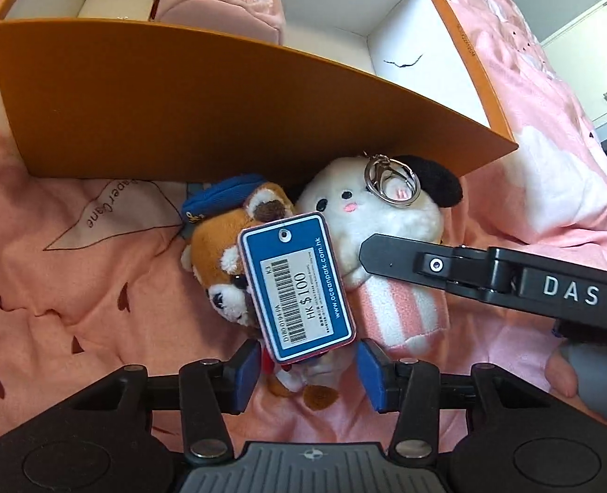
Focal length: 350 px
Q: Determine the distance from the orange box at pixel (199, 106) to pixel (67, 154). (in meters) Answer in JSON.
A: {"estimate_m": 0.080}
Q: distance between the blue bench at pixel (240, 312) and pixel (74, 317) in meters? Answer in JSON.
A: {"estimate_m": null}
Q: Find a brown red-panda plush and give the pixel. Answer in JSON.
A: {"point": [227, 250]}
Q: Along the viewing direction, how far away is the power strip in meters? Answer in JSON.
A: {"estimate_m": null}
Q: Camera-to-white dog plush range in meters? Answer in JSON.
A: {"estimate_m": 0.167}
